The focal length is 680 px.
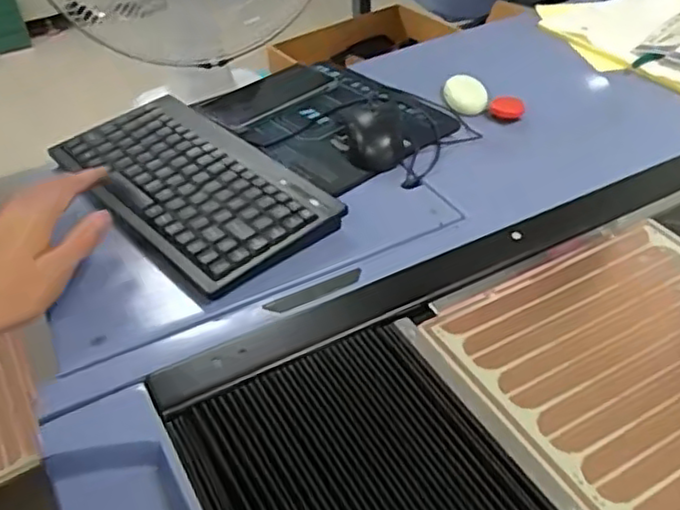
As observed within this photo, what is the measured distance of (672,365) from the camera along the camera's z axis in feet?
1.554

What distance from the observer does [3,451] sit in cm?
73.3

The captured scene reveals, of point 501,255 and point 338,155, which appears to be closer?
point 501,255

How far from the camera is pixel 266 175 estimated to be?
24.44 inches

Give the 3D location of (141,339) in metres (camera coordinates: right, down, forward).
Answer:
(-0.150, 0.064, 0.511)

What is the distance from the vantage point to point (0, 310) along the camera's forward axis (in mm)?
484

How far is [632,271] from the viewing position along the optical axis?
21.73 inches

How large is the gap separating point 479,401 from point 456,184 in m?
0.255

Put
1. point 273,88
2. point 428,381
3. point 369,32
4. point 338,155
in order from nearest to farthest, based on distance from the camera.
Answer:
point 428,381
point 338,155
point 273,88
point 369,32

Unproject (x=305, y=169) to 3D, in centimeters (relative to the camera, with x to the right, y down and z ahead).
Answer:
(-3.4, -8.5, 67.6)

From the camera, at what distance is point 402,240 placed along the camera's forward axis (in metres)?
0.587

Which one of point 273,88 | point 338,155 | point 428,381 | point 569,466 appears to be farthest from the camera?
point 273,88

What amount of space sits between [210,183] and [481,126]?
1.110ft

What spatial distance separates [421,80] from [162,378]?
57.0 centimetres

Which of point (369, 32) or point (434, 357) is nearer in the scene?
point (434, 357)

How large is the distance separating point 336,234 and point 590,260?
214mm

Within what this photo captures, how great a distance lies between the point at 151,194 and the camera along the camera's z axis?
0.609 metres

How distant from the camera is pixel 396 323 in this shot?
50.8cm

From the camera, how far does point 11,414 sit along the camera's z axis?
2.389 feet

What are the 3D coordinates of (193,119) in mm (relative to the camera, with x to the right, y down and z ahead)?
(-152, -140, 700)

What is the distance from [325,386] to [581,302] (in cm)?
21.3

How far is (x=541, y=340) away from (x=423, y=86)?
0.482 metres

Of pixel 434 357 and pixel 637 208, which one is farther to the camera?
pixel 637 208
